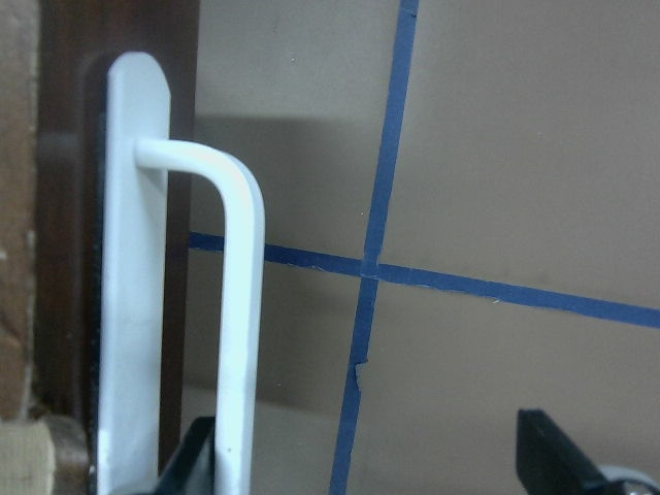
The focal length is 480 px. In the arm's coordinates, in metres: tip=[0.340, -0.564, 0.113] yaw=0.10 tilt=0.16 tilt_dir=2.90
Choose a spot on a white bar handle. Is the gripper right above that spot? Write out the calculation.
White bar handle: at (140, 155)
Going straight down, the gripper lands at: (385, 342)
Gap right in the picture ≈ -0.057 m
Gap up in the picture ≈ 0.087 m
Picture right, in the arm's axes = (cos(yaw), sin(yaw)) = (cos(0.10), sin(0.10)) = (0.995, 0.100)
Picture up, in the arm's axes = (-sin(yaw), cos(yaw)) = (-0.100, 0.995)
Move = gap right × picture right + gap up × picture up = -0.057 × (0.995, 0.100) + 0.087 × (-0.100, 0.995) = (-0.065, 0.081) m
Goal = tip + move = (0.340, -0.564) + (-0.065, 0.081) = (0.275, -0.483) m
Length of the move = √((-0.065)² + 0.081²) = 0.104 m
Lined up (within 0.02 m)? 0.104 ≥ 0.02, so no
